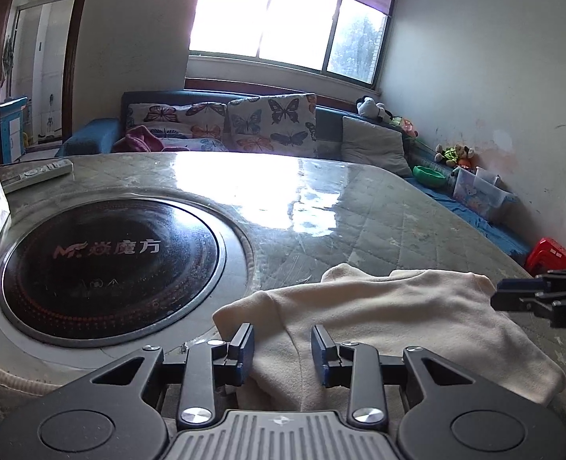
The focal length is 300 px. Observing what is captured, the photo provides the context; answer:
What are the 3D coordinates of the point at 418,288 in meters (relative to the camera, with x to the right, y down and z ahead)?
(0.114, 0.047, 0.225)

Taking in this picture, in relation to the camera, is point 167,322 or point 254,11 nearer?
point 167,322

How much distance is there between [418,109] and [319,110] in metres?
1.11

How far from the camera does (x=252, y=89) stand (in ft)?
6.94

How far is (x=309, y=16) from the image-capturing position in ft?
7.57

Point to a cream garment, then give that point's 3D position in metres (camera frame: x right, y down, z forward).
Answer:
[391,317], at (0.078, 0.061, 0.192)

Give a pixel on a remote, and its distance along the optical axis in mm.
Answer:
(39,173), 332 mm

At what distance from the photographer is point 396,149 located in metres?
2.18

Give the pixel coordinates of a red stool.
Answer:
[551,253]

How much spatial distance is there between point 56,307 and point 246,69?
2596 mm

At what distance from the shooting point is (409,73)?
241.7 centimetres

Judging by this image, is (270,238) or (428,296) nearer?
(428,296)

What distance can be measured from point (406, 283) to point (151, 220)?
0.871 feet

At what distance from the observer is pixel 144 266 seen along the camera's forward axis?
0.23m

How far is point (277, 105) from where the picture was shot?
70.20 inches

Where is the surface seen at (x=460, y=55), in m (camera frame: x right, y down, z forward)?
(1.490, -1.538, 1.838)

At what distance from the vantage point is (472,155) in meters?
1.90

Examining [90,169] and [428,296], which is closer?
[428,296]

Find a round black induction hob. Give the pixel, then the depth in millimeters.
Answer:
(110,266), 223 millimeters

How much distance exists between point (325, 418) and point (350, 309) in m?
0.14

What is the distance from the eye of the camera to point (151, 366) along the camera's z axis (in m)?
0.08
